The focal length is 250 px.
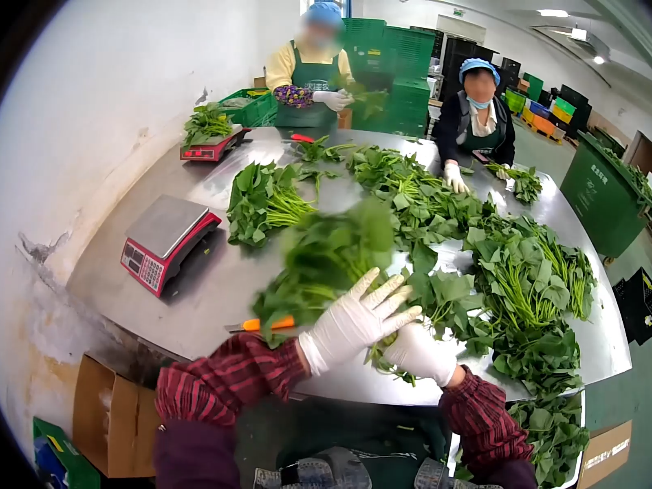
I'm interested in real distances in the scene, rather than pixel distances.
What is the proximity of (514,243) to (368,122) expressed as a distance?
2.40 m

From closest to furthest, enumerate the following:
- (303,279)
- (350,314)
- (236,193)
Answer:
(350,314) → (303,279) → (236,193)

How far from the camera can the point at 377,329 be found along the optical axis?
29.7cm

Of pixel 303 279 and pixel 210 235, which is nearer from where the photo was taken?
pixel 303 279

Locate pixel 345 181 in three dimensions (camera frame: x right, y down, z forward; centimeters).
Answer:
(7.2, -24.7, 95.4)

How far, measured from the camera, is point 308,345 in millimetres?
294

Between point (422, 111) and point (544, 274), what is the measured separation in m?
2.48

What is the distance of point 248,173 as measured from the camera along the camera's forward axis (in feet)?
2.40

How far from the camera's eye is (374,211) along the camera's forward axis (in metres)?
0.34

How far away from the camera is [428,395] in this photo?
0.45m

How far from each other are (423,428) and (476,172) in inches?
47.71

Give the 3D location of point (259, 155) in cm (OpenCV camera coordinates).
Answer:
(-35.6, -47.0, 122.9)

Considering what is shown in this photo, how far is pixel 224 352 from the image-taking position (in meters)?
0.34

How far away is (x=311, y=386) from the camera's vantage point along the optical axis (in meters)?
0.51

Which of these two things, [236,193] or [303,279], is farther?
[236,193]

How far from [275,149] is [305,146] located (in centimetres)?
26.1

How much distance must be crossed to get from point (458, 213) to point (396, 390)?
1.970ft

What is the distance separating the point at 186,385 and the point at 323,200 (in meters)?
0.76

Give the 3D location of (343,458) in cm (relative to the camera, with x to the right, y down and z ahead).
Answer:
(1.5, 29.7, 25.5)

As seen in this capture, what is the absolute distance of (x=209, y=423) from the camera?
9.07 inches

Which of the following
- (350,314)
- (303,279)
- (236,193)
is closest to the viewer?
(350,314)

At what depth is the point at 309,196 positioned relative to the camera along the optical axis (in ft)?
3.28
